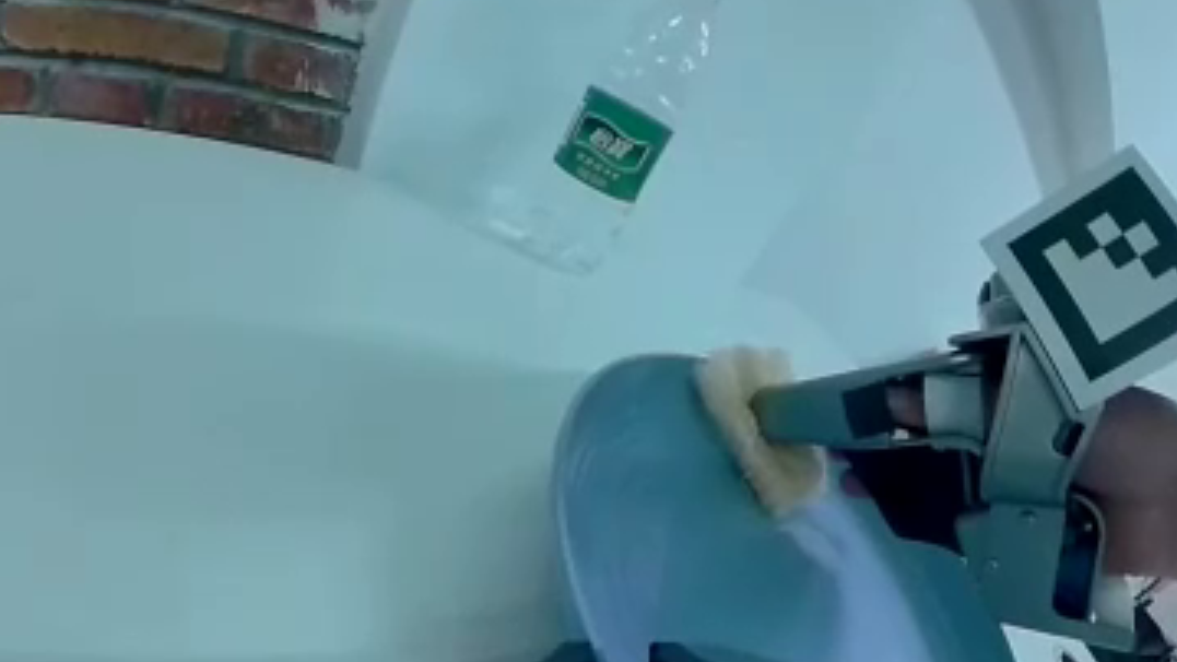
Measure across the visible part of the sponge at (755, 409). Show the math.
Physical span ~ 8.5 cm
Edges: (732, 348), (795, 514)
Span in the image = sqrt((795 - 732)**2 + (514 - 348)**2) = 178 px
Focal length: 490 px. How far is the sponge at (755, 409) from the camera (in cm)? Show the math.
Depth = focal length * physical span / span in the image = 490 * 8.5 / 178 = 23.4 cm
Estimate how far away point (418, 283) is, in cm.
24.4
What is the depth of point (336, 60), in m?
0.377
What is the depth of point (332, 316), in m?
0.195
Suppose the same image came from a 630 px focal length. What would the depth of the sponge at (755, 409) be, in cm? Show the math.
Depth = focal length * physical span / span in the image = 630 * 8.5 / 178 = 30.1 cm
